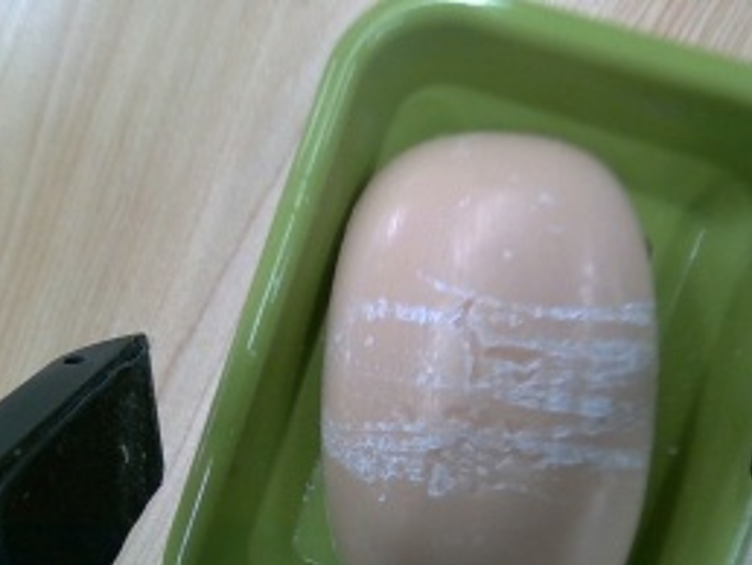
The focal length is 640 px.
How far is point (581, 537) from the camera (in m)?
0.103
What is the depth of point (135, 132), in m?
0.150
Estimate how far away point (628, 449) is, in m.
0.103
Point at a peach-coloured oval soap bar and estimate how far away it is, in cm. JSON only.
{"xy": [491, 377], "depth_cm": 10.0}
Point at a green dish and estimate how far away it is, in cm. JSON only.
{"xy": [735, 152], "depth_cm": 11.0}
